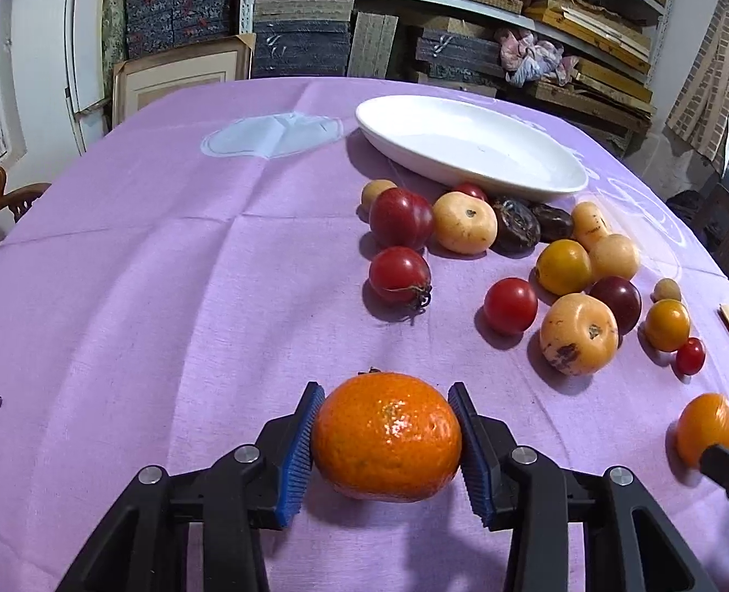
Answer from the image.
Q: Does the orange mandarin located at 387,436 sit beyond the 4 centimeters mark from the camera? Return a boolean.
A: True
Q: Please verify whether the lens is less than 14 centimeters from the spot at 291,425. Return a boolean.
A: True
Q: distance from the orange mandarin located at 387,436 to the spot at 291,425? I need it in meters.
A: 0.028 meters
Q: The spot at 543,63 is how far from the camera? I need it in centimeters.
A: 102.2 centimeters
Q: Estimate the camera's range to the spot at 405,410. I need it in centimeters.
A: 8.6 centimeters
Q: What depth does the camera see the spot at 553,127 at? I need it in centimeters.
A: 57.4 centimeters
